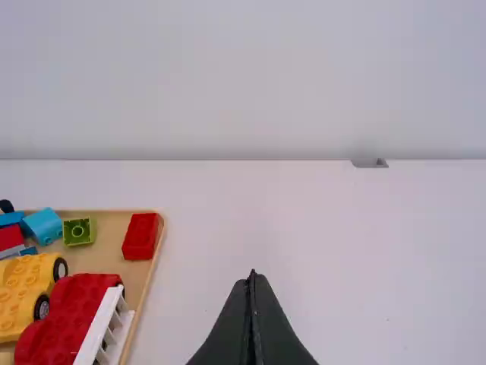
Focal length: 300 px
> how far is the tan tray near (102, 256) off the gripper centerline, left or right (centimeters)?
17.7 centimeters to the left or so.
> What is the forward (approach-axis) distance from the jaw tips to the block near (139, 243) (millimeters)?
The block near (139, 243): 208 millimeters.
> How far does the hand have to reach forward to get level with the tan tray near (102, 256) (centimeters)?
20.9 centimeters or so.
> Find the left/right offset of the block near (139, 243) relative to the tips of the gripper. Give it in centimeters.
It's 12.8 centimeters to the left.
